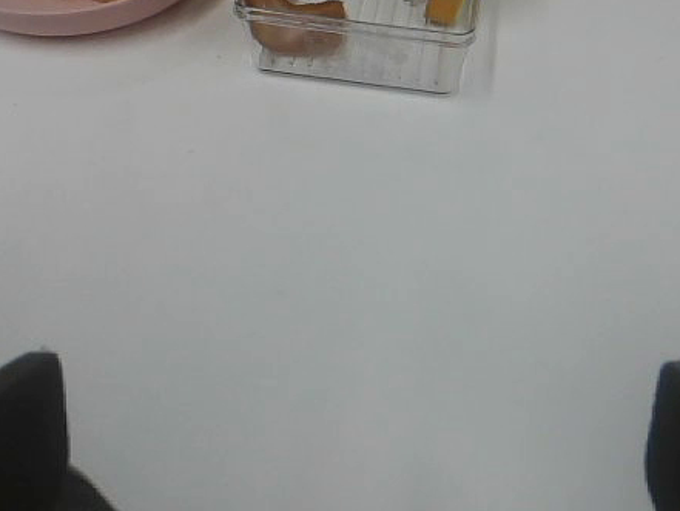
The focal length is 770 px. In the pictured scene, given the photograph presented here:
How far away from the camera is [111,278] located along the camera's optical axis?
37.7 centimetres

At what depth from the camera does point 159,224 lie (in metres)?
0.39

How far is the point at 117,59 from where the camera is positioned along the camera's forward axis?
45.5 centimetres

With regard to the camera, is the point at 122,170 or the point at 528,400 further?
the point at 122,170

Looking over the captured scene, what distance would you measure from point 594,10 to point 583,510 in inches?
12.20

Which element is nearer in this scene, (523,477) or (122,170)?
(523,477)

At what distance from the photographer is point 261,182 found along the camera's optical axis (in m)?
0.41

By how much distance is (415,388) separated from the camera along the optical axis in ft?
1.14

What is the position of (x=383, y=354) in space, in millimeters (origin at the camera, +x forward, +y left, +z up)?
(356, -20, -45)

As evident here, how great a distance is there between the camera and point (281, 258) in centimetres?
38.3

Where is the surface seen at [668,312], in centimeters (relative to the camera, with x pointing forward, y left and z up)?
(36.6, -15.6, -2.7)

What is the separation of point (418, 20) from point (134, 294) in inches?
9.53

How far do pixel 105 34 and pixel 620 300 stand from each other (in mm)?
331

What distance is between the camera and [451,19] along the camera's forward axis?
46.0cm

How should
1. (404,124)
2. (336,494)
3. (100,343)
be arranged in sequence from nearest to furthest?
(336,494) → (100,343) → (404,124)

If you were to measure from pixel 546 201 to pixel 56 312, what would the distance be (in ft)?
0.81

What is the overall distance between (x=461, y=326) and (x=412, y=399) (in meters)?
0.04

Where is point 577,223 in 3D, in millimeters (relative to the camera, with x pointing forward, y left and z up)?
(393, -122, 17)

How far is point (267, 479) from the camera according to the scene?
328 mm

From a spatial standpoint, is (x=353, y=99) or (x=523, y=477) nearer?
(x=523, y=477)

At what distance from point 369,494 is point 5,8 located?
33.0 cm

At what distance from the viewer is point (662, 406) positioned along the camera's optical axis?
4.64 inches

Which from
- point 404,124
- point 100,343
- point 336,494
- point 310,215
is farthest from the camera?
point 404,124
